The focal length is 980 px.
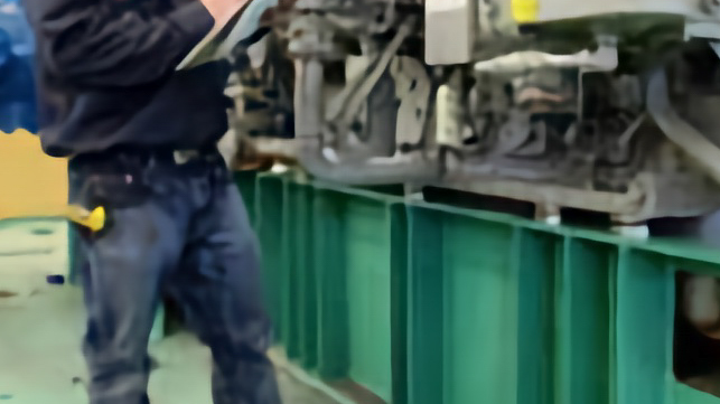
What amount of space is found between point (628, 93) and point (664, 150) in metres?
0.11

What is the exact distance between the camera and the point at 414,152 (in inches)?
76.0

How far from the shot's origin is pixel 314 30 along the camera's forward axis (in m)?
1.73

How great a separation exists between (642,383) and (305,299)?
1.06 metres

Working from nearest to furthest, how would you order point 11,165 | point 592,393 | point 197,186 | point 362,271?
1. point 197,186
2. point 592,393
3. point 11,165
4. point 362,271

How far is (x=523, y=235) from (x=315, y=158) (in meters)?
0.41

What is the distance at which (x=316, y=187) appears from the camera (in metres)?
2.31

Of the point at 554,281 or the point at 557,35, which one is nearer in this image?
the point at 557,35

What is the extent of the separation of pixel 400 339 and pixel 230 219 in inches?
32.2

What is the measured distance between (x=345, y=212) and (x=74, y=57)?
121 centimetres

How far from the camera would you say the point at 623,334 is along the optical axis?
143 cm

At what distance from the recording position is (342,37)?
1813mm

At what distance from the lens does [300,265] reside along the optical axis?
237 centimetres

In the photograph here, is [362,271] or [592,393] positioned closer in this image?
[592,393]

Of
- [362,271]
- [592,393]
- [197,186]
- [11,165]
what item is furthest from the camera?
[362,271]

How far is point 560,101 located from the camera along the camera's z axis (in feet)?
5.34

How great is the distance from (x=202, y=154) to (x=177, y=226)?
0.31ft

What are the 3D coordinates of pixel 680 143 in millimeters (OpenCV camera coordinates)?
(487, -88, 1449)

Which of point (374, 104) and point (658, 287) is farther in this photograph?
point (374, 104)

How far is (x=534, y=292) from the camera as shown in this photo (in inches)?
66.0

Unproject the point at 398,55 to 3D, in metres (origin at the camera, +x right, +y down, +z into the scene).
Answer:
(0.08, -0.29, 1.94)

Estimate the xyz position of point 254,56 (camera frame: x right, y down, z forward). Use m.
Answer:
(-0.14, -0.20, 1.36)

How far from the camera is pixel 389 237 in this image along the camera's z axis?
79.8 inches
